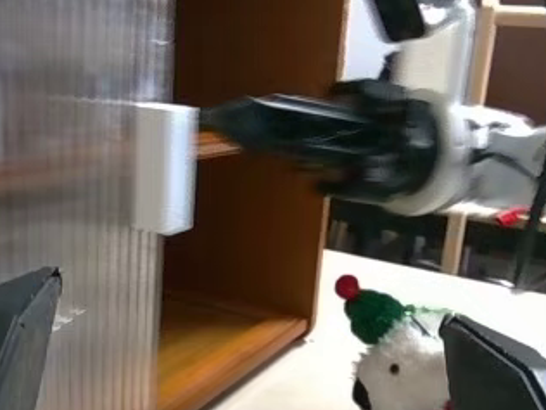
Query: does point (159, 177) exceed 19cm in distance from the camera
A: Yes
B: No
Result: A
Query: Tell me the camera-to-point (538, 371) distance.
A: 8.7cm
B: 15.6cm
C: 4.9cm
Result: A
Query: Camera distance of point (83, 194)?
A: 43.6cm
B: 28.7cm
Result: B
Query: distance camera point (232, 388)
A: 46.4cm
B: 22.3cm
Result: A
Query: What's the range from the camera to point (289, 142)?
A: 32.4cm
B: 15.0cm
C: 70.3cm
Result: A
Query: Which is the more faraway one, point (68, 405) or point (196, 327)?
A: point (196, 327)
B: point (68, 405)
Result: A
